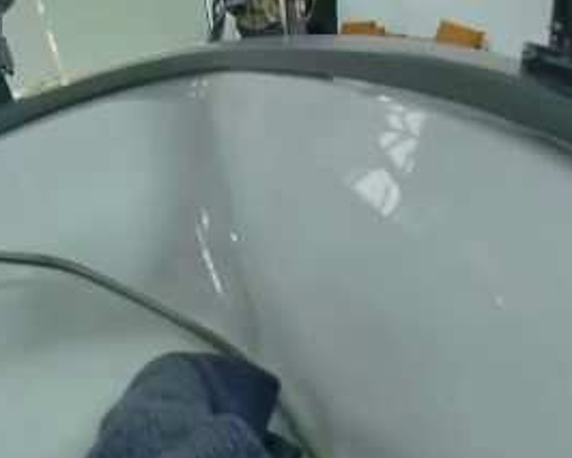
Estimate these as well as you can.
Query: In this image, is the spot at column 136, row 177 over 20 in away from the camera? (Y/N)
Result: N
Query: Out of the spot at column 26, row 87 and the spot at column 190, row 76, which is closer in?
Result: the spot at column 190, row 76
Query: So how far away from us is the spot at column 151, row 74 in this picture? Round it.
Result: 8 in
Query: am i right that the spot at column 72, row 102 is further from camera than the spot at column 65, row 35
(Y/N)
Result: N
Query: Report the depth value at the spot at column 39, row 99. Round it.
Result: 7 in
